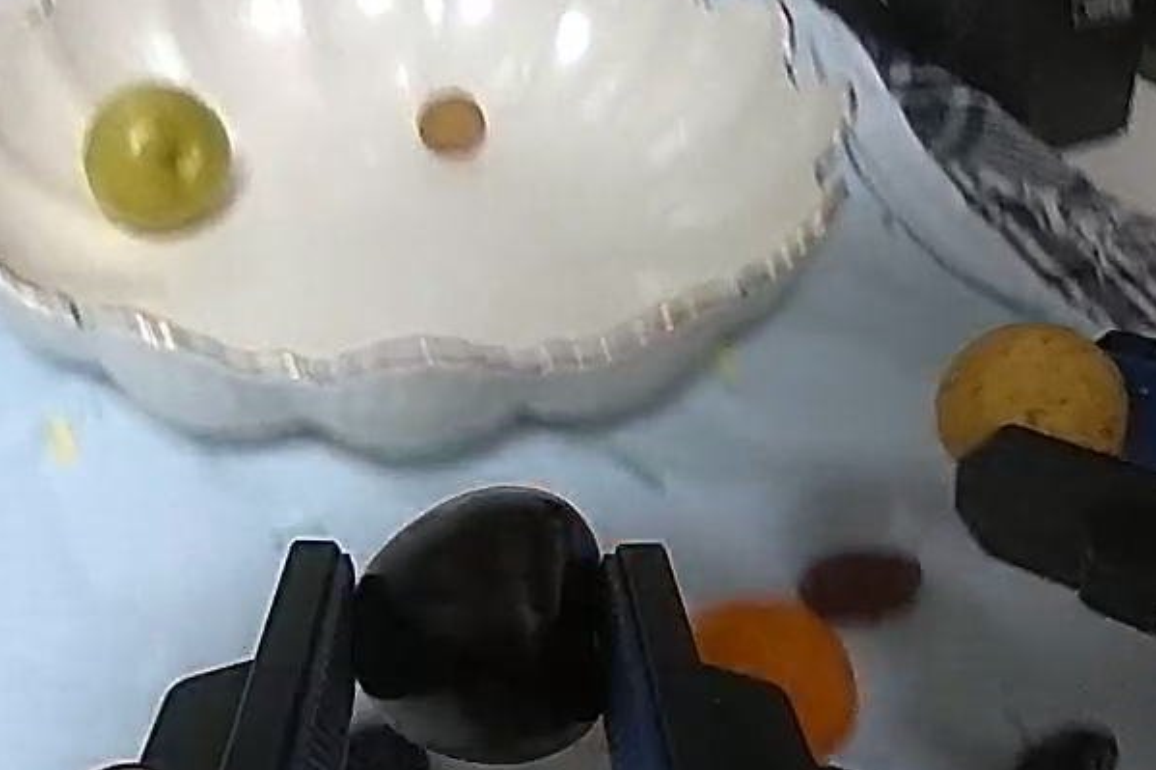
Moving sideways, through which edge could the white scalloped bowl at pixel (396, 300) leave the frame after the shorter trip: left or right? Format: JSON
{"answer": "left"}
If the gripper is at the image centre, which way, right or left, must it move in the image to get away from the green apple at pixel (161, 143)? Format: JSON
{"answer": "right"}
